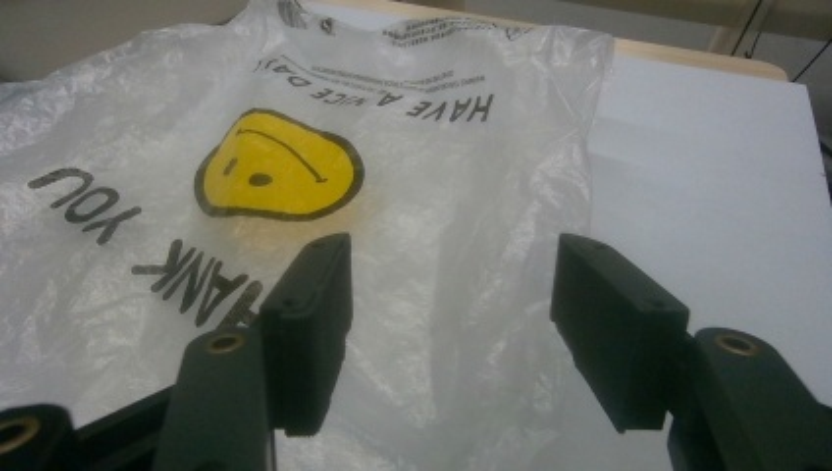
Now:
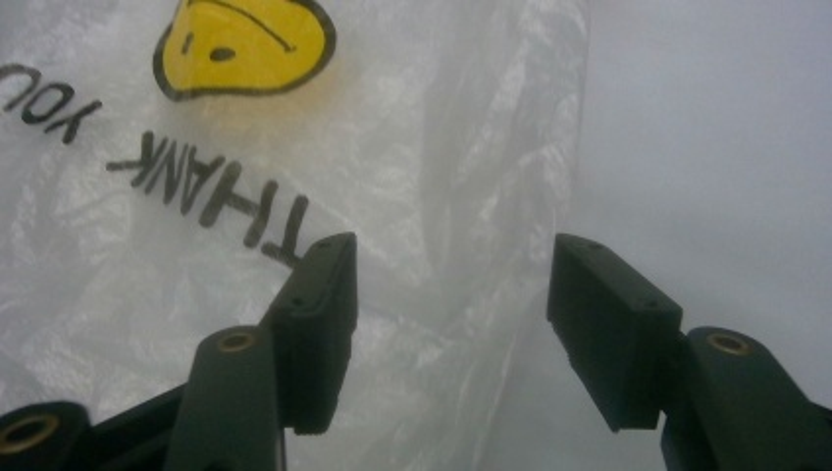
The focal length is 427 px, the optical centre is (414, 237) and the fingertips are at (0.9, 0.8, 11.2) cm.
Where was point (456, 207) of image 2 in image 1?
[465, 348]
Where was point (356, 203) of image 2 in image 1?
[367, 334]
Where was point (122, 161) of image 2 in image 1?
[148, 266]
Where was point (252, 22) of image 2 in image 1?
[290, 154]
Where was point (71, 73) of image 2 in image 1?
[120, 180]
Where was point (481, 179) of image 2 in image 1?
[490, 324]
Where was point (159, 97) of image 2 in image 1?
[195, 209]
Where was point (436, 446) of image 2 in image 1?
out of view
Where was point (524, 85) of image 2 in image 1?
[534, 240]
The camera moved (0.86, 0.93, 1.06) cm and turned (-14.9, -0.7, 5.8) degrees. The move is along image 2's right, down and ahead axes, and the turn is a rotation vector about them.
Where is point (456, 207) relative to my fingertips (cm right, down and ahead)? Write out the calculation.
In image 1: (465, 348)
Lens distortion: small
With the camera's turn undone = (465, 348) rotated by (14.9, 0.7, -5.8) degrees = (474, 229)
Disparity in y = 229 - 207 = 22 px
Pixels from centre = 229 - 237 = -8 px
Depth = (focal length * move down - pixels from centre * move ahead) / disparity = (427 * 0.93 - (-8) * 1.06) / 22 = (397.11 - (-8.48)) / 22 = 405.59 / 22 = 18.4 cm
Right of the camera = (x - centre x) * depth / focal length = (456 - 414) * 18.4 / 427 = 1.8 cm
Down from the camera = (y - centre y) * depth / focal length = (207 - 237) * 18.4 / 427 = -1.3 cm
Offset = (right, down, depth) - fingertips = (1.8, -1.3, 18.4) - (0.9, 0.8, 11.2) = (0.9, -2.1, 7.2) cm
Between the fingers? no
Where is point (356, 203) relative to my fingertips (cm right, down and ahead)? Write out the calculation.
In image 1: (367, 334)
Lens distortion: small
With the camera's turn undone = (367, 334) rotated by (14.9, 0.7, -5.8) degrees = (378, 225)
Disparity in x = 378 - 356 = 22 px
Pixels from centre = 378 - 414 = -36 px
Depth = (focal length * move right - pixels from centre * move ahead) / disparity = (427 * 0.86 - (-36) * 1.06) / 22 = (367.22 - (-38.16)) / 22 = 405.38 / 22 = 18.4 cm
Right of the camera = (x - centre x) * depth / focal length = (356 - 414) * 18.4 / 427 = -2.5 cm
Down from the camera = (y - centre y) * depth / focal length = (203 - 237) * 18.4 / 427 = -1.5 cm
Offset = (right, down, depth) - fingertips = (-2.5, -1.5, 18.4) - (0.9, 0.8, 11.2) = (-3.4, -2.3, 7.2) cm
Between the fingers? no
